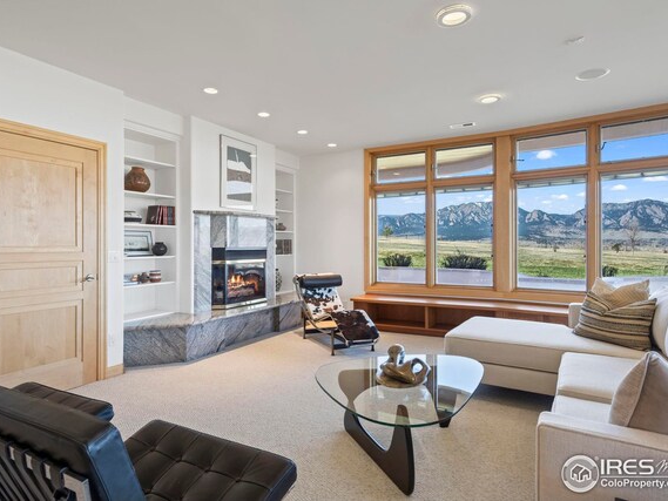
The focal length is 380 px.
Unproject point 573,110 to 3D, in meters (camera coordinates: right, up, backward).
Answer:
(2.78, 1.63, -4.50)

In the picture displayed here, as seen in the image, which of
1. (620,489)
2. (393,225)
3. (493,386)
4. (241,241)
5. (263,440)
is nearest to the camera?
(620,489)

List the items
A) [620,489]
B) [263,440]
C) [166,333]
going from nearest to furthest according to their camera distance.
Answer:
[620,489] < [263,440] < [166,333]

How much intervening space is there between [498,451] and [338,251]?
14.3 feet

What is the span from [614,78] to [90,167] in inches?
194

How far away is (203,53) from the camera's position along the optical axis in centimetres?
305

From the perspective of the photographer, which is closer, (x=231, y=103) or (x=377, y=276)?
(x=231, y=103)

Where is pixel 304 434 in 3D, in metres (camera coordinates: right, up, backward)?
(-0.19, -1.21, -2.53)

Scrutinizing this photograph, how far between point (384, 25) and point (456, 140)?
3.18 metres

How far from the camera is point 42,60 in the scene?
3146 mm

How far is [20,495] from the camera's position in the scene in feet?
3.22

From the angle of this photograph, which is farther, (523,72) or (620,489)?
(523,72)

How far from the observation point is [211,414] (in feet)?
9.20

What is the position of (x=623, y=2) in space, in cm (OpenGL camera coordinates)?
(184, 157, -246)

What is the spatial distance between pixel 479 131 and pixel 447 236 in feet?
5.01

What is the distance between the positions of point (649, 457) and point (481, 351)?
1.84 m

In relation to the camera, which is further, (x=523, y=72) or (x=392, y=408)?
(x=523, y=72)

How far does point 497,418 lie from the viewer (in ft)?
9.06

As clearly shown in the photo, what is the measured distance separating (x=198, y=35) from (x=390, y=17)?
4.53 ft

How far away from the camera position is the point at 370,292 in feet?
20.1

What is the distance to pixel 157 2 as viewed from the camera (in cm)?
241

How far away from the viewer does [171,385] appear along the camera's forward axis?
3.41 metres

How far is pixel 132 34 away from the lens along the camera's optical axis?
9.07 feet
